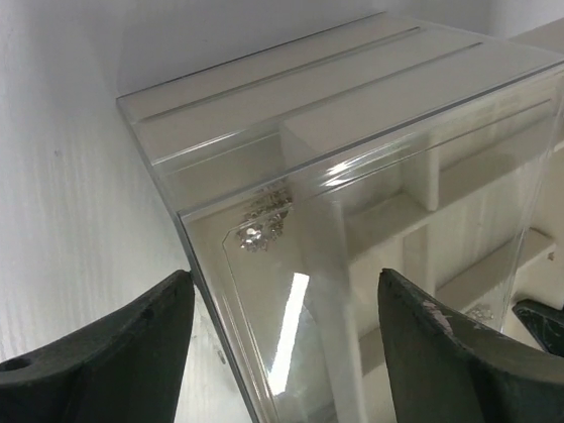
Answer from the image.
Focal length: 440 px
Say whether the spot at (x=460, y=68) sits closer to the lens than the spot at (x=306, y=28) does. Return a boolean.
True
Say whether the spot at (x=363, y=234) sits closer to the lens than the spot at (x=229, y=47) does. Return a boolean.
True
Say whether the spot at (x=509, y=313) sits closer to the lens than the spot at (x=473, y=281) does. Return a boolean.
False
